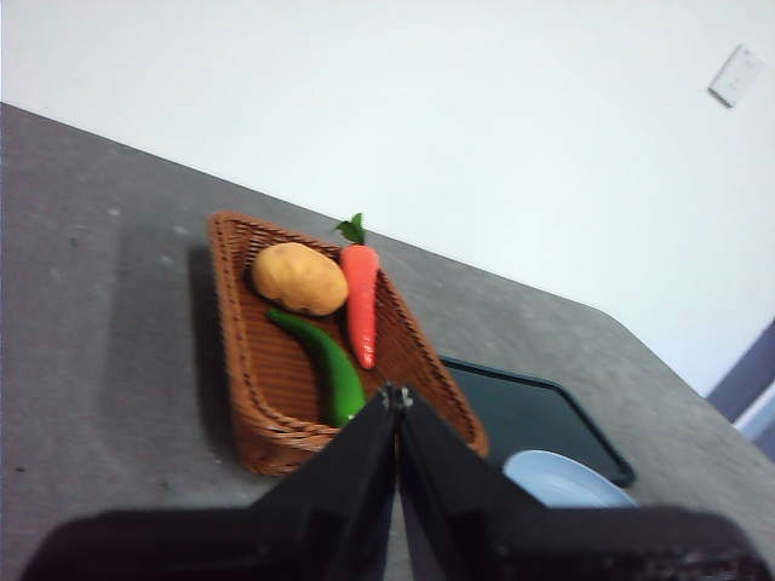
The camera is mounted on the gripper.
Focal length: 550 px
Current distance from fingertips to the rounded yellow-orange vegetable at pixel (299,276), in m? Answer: The rounded yellow-orange vegetable at pixel (299,276) is 0.387 metres away.
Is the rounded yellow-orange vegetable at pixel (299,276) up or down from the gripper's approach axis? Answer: In the end effector's frame, pointing straight at the rounded yellow-orange vegetable at pixel (299,276) requires the gripper to move down.
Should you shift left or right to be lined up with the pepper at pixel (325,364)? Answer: Left for the pepper at pixel (325,364).
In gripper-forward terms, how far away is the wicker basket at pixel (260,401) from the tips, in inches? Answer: Roughly 6.6 inches.
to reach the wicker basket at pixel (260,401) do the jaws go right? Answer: No
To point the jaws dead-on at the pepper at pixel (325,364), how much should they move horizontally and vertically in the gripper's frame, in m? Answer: The alignment correction needed for the pepper at pixel (325,364) in the tool frame is 0.058 metres left and 0.139 metres down.
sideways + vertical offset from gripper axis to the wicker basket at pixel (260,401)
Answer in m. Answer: The sideways and vertical offset from the gripper's axis to the wicker basket at pixel (260,401) is 0.079 metres left and 0.099 metres down.
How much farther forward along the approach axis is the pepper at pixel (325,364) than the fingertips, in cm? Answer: Roughly 28.7 centimetres.
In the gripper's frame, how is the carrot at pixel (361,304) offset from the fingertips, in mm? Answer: Measured from the fingertips in the gripper's frame, the carrot at pixel (361,304) lies 35 millimetres left, 125 millimetres down and 385 millimetres forward.
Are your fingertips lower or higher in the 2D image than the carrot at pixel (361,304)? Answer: In the 2D image, the fingertips appear lower than the carrot at pixel (361,304).
